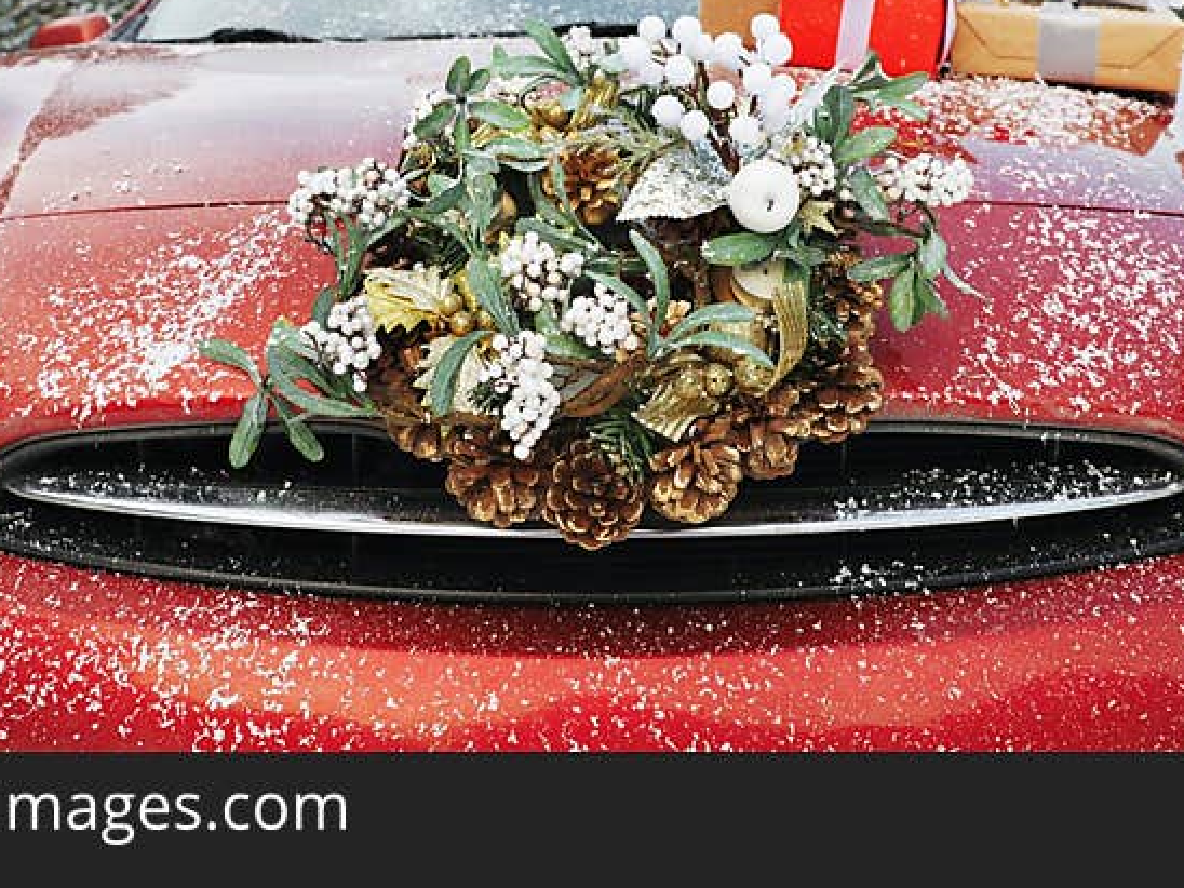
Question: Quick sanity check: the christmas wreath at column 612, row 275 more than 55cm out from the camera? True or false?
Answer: True

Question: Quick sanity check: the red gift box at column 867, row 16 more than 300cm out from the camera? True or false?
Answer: False

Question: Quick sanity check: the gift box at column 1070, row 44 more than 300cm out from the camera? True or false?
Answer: False

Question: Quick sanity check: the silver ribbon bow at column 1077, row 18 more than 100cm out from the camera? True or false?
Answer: True

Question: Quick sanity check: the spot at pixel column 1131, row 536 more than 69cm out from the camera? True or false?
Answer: True

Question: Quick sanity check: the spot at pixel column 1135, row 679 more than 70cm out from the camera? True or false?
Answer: True

